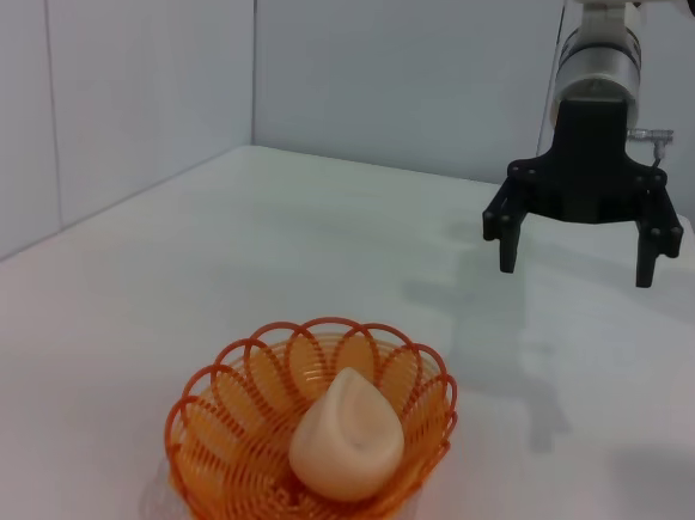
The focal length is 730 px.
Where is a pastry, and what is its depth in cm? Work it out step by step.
Pixel: (345, 439)
Edges: (311, 489), (385, 399)
Apparent size = √((385 - 311)² + (489 - 399)²) = 117 px
Physical size ≈ 5.8 cm
Distance = focal length · physical size / apparent size = 730 · 5.8 / 117 = 36.2 cm
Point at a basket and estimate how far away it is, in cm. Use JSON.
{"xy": [238, 361], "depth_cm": 41.8}
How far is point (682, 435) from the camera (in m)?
0.472
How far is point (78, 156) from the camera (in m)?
0.658
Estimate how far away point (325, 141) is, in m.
0.984
